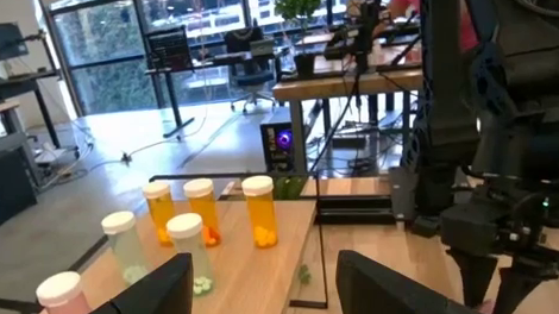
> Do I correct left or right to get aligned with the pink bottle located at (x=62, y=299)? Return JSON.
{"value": "left"}
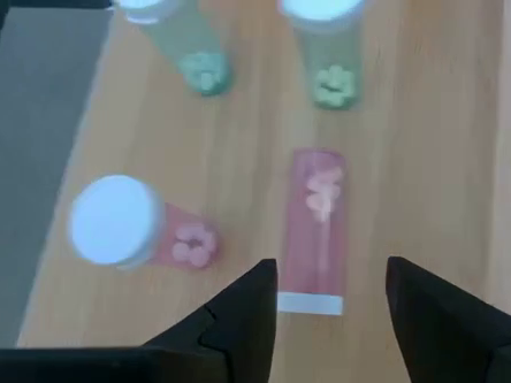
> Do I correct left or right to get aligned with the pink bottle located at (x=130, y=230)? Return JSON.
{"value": "left"}
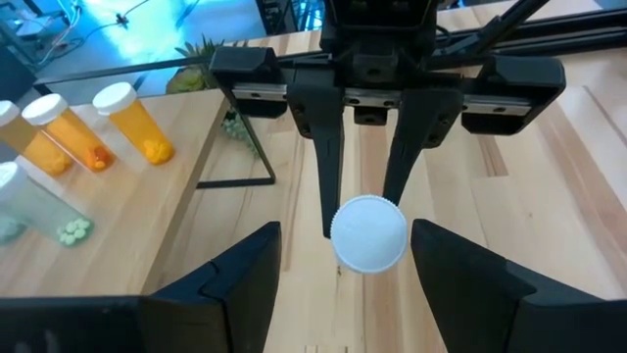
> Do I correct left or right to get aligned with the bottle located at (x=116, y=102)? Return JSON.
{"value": "left"}
